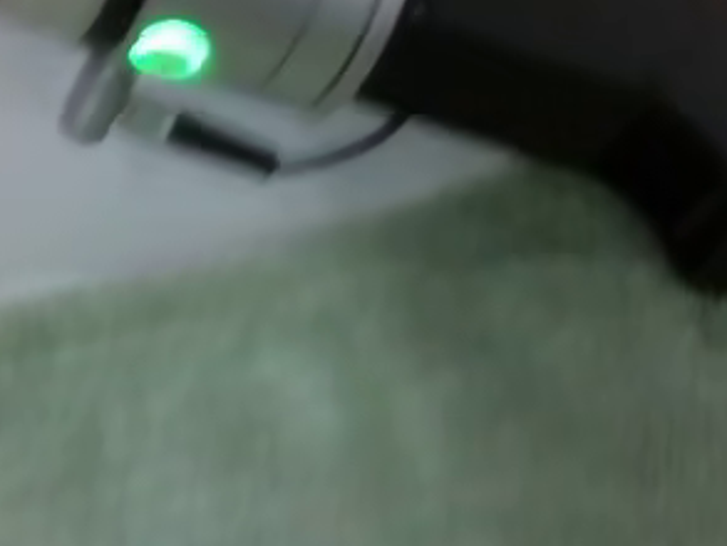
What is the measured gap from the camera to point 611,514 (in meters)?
0.314

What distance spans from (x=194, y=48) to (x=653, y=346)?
0.126 metres

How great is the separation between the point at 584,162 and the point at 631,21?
31 millimetres

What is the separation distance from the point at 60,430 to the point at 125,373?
0.064 feet

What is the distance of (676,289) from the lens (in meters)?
0.344

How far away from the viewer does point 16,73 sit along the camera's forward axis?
37.2cm

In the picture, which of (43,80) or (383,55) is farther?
(43,80)

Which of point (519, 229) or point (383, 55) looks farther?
point (519, 229)

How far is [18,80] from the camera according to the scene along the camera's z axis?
37.0cm

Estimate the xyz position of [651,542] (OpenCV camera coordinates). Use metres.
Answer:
(0.060, 0.056, 0.311)

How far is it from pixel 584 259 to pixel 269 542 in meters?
0.099

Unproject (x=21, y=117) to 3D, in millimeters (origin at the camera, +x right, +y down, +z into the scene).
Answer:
(-83, -37, 365)

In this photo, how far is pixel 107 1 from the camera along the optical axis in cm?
26.3

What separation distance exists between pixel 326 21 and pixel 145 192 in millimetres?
97

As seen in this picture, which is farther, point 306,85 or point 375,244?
point 375,244

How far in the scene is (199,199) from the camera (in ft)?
1.166

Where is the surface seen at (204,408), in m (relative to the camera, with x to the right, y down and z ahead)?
(-0.035, 0.030, 0.326)

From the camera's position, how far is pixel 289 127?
1.196 feet

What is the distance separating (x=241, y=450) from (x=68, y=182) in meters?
0.082

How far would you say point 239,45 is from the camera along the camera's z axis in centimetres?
27.5

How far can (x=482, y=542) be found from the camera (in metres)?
0.311
